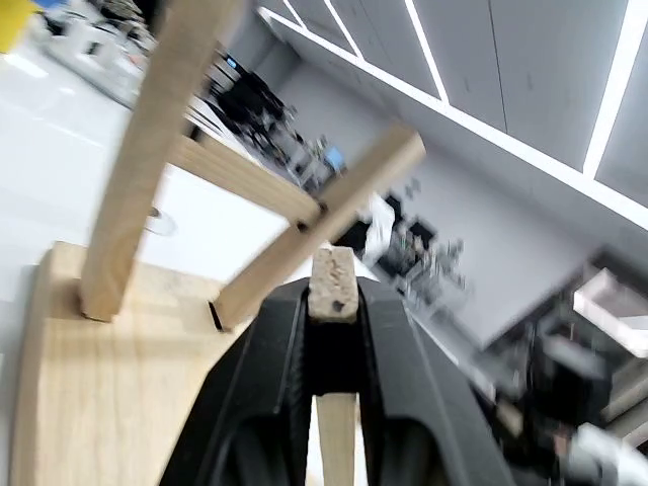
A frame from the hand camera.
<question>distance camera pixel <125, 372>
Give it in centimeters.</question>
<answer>roughly 16.5 cm</answer>
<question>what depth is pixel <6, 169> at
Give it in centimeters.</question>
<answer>roughly 25.5 cm</answer>
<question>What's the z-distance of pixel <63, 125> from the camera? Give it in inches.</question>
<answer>roughly 15.0 in</answer>
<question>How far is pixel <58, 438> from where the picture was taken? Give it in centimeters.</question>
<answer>roughly 12.5 cm</answer>
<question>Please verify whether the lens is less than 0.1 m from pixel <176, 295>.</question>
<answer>no</answer>
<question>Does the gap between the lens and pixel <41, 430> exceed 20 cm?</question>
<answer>no</answer>
